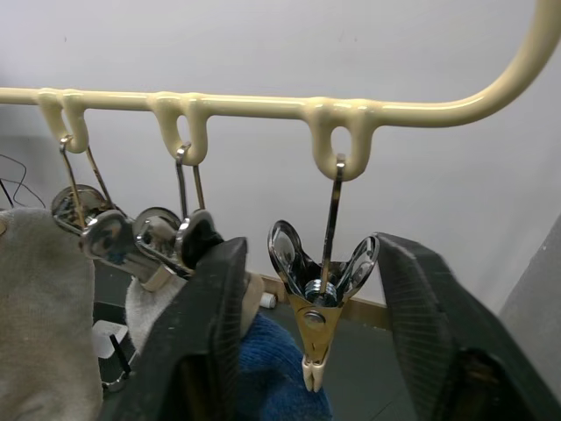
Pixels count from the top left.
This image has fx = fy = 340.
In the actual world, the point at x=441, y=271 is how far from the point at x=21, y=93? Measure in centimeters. Straight line: 18.0 centimeters.
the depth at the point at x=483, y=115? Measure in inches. That's 3.8 inches.
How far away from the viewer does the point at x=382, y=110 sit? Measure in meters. Somewhere near 0.105 meters.
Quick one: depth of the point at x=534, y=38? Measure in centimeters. Approximately 8.8 centimeters.
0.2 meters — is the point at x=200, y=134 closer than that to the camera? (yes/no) Yes
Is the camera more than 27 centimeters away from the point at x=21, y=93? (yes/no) No
